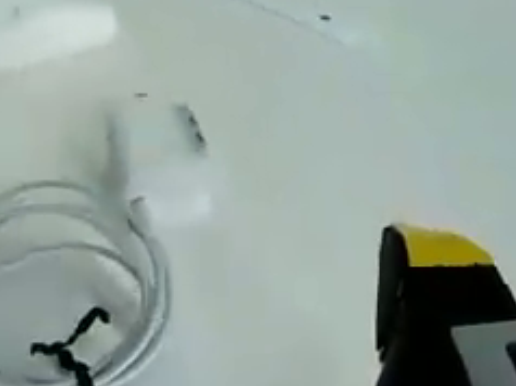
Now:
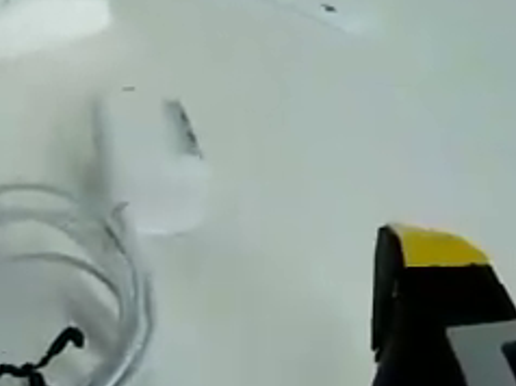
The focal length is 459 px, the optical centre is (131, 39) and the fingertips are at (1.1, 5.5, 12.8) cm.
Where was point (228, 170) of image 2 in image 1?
[236, 169]
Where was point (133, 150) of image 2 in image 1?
[146, 150]
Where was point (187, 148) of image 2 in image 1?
[196, 148]
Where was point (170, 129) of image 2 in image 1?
[179, 131]
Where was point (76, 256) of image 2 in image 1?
[99, 245]
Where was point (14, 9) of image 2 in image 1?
[24, 19]
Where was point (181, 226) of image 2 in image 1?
[193, 220]
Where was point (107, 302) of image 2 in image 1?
[129, 286]
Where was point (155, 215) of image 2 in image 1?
[169, 209]
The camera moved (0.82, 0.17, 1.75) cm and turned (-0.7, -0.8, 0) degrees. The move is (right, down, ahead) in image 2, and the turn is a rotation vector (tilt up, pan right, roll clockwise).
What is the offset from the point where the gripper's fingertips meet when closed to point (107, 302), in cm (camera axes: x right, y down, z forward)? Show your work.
Same point in image 1: (129, 286)
Lens distortion: too large to triangulate
Estimated depth ≈ 13.8 cm
Right of the camera ≈ -0.8 cm
Down from the camera ≈ 9.0 cm
Offset = (right, down, depth) − fingertips = (-0.8, 9.0, 13.8) − (1.1, 5.5, 12.8) = (-1.9, 3.5, 1.0) cm
Is that point where the fingertips would close? no
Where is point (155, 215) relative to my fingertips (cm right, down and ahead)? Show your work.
Same point in image 1: (169, 209)
Lens distortion: too large to triangulate
Estimated depth ≈ 14.6 cm
Right of the camera ≈ 0.8 cm
Down from the camera ≈ 5.9 cm
Offset = (right, down, depth) − fingertips = (0.8, 5.9, 14.6) − (1.1, 5.5, 12.8) = (-0.3, 0.4, 1.8) cm
Is that point where the fingertips would close? no
